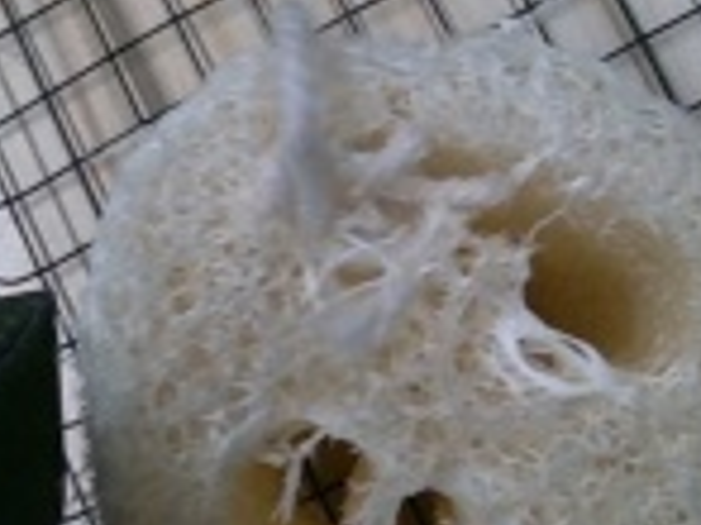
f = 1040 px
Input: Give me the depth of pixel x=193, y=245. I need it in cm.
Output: 8.0 cm
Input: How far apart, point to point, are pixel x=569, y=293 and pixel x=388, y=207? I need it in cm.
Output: 1.7 cm
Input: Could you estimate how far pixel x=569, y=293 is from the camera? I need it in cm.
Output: 8.7 cm
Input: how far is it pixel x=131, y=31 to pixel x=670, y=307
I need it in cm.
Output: 11.8 cm
